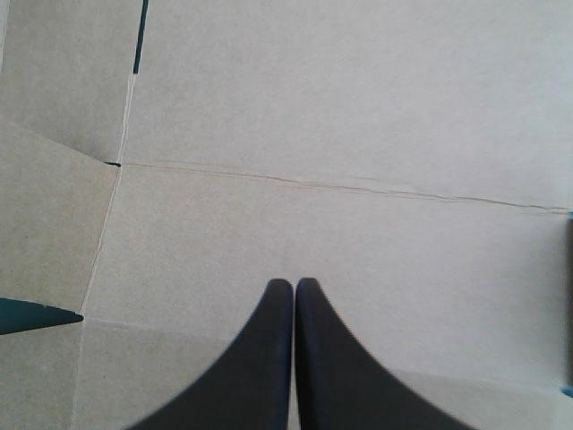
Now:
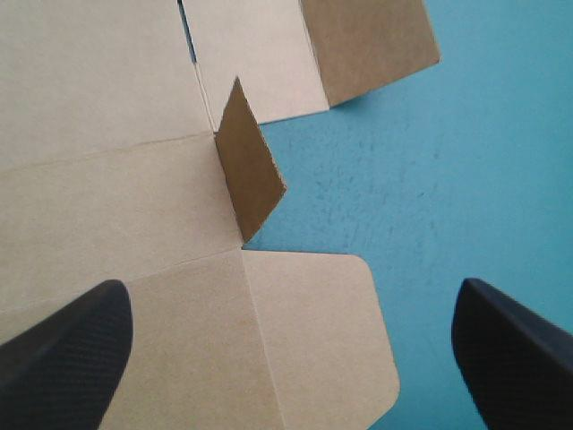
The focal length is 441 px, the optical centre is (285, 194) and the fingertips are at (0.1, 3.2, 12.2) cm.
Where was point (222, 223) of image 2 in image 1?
[544, 344]
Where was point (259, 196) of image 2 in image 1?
out of view
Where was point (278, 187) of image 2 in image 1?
out of view
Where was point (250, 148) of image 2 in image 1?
out of view
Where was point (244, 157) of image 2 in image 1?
out of view
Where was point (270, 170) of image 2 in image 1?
out of view
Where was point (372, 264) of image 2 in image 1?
out of view
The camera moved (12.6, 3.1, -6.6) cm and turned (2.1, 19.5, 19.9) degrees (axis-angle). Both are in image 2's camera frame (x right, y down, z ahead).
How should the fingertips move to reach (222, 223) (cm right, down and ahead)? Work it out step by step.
Match in image 1: (544, 344)
Lens distortion: small
Corrected for the turn = (544, 344) rotated by (-2.1, -19.5, -19.9) degrees = (406, 279)
Parallax in x = 406 − 222 = 184 px
Pixels from centre = 406 − 285 = 121 px
Depth = (focal length × move right − pixels from centre × move ahead) ÷ parallax = (441 × 12.6 − 121 × (-6.6)) ÷ 184 = (5556.6 − (-798.6)) ÷ 184 = 6355.2 ÷ 184 = 34.5 cm
Right of the camera = (x − centre x) × depth ÷ focal length = (222 − 285) × 34.5 ÷ 441 = -4.9 cm
Down from the camera = (y − centre y) × depth ÷ focal length = (223 − 194) × 34.5 ÷ 441 = 2.3 cm
Offset = (right, down, depth) − fingertips = (-4.9, 2.3, 34.5) − (0.1, 3.2, 12.2) = (-5.0, -0.9, 22.3) cm
If I closed now, would that point be between the fingertips? no
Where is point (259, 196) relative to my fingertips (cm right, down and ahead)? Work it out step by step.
Match in image 1: out of view, so can't triangulate
Depth ≈ 28.4 cm
Right of the camera = (x − centre x) × depth ÷ focal length = (259 − 285) × 28.4 ÷ 441 = -1.7 cm
Down from the camera = (y − centre y) × depth ÷ focal length = (196 − 194) × 28.4 ÷ 441 = 0.1 cm
Offset = (right, down, depth) − fingertips = (-1.7, 0.1, 28.4) − (0.1, 3.2, 12.2) = (-1.8, -3.1, 16.2) cm
If I closed now, would that point be between the fingertips? no
